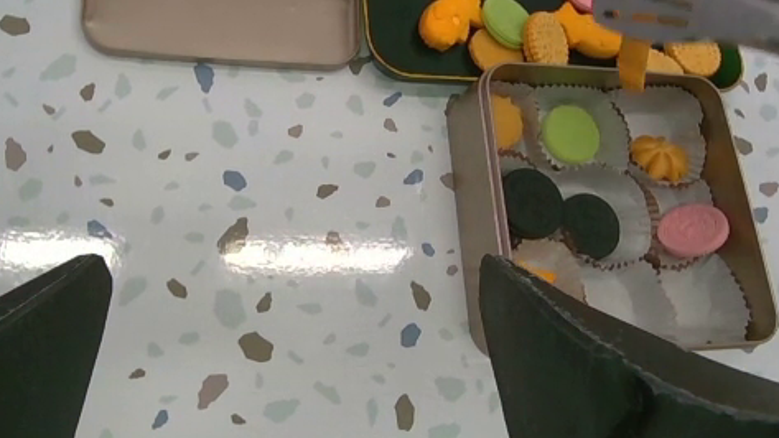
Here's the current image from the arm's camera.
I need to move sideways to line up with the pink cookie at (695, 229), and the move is 26.2 centimetres to the right.
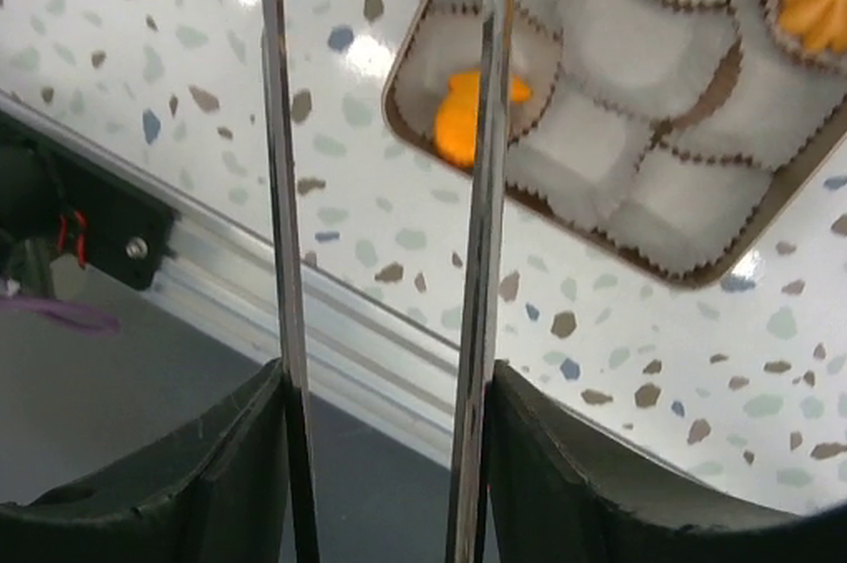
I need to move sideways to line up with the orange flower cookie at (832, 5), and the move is 18.6 centimetres to the right.
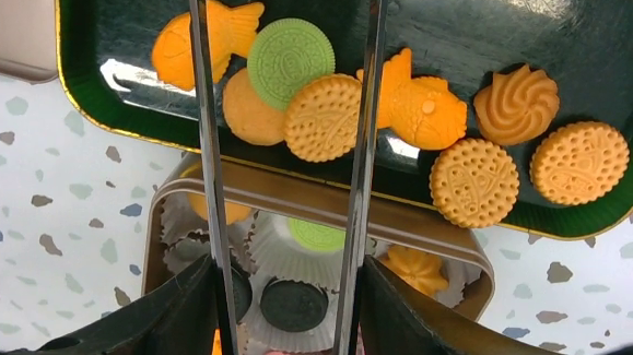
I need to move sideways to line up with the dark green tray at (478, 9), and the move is 9.2 centimetres to the right.
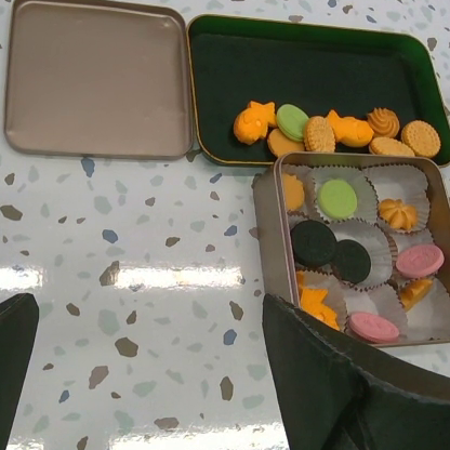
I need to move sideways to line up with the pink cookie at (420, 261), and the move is 26.2 centimetres to the right.
